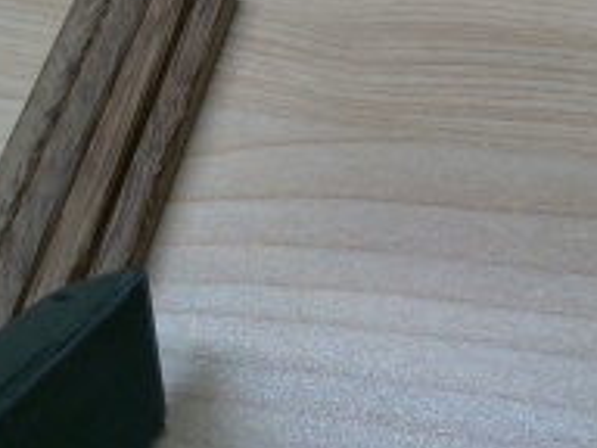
> What depth would a depth sensor at the camera report for point <458, 38>?
1: 27cm
2: 13cm
2
> What distance is point <346, 185> from the camera at?
1: 12cm
2: 4cm
3: 7cm
1
> If I'm looking through this camera, how far away is point <231, 88>?
1: 13cm
2: 6cm
1
> In three-dimensional space, how far apart are point <346, 185> and point <446, 337>?
1: 2cm
2: 3cm
2
> How far is point <262, 234> from where the picture was taken?
1: 5cm
2: 52cm
3: 24cm
4: 11cm
4
> What depth would a depth sensor at the camera report for point <430, 182>?
1: 11cm
2: 7cm
1
> If I'm looking through this camera, how far away is point <446, 337>?
1: 21cm
2: 97cm
3: 45cm
4: 10cm
4
> Camera-to-point <178, 76> range?
1: 3cm
2: 12cm
3: 6cm
2
